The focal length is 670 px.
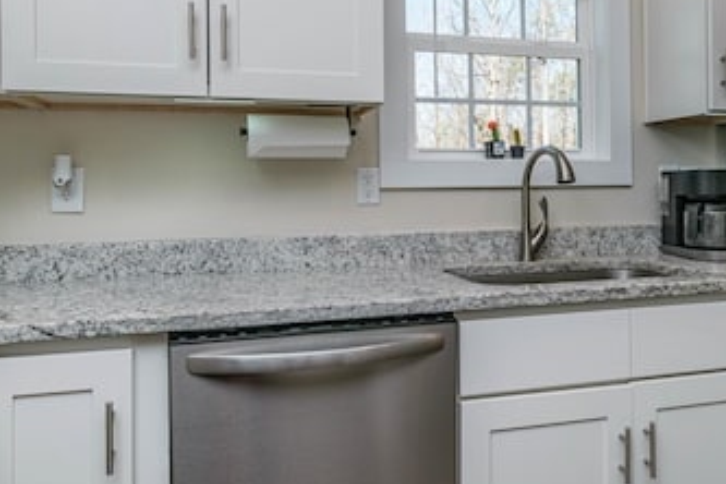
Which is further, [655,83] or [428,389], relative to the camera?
[655,83]

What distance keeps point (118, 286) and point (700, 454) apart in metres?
1.51

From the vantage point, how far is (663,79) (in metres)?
2.18

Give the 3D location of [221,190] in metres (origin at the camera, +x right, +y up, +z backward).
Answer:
(-0.40, 0.15, -1.94)

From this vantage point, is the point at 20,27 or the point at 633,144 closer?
the point at 20,27

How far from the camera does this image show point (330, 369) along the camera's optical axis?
136 cm

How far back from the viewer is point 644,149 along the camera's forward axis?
7.51ft

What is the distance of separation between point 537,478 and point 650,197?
118 centimetres

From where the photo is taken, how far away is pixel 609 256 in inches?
87.1

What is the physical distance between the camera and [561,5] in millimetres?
2290

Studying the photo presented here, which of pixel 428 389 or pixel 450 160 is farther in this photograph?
pixel 450 160

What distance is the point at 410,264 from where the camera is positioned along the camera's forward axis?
2.04 metres

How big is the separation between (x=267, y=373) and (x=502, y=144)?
124cm

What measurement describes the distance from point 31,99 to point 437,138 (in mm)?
1179

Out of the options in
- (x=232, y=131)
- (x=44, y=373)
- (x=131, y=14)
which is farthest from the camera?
(x=232, y=131)

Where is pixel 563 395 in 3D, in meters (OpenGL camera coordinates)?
(0.47, -0.36, -1.58)

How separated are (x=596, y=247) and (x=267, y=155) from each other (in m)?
1.13

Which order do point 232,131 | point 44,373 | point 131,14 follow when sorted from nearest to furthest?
point 44,373 < point 131,14 < point 232,131

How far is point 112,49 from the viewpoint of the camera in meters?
1.53

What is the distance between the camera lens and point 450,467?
1482 mm

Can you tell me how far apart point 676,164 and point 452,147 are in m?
0.82

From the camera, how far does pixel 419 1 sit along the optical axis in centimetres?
214

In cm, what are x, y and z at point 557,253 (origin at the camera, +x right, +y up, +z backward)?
(64, -4, -218)
